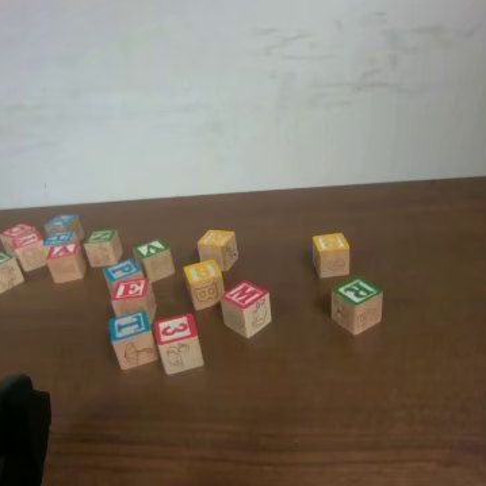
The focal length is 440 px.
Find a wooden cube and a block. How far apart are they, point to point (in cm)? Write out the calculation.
Wooden cube: pixel (247, 310), depth ≈ 35.2 cm
Block: pixel (358, 295), depth ≈ 34.7 cm
Offset across the image ≈ 8.9 cm
Depth offset = 35.2 - 34.7 = 0.5 cm
Distance = √(offset across the image² + depth offset²) = √(8.9² + 0.5²) = 8.9 cm
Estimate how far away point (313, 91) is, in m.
0.556
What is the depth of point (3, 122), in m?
0.597
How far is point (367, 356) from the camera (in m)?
0.332
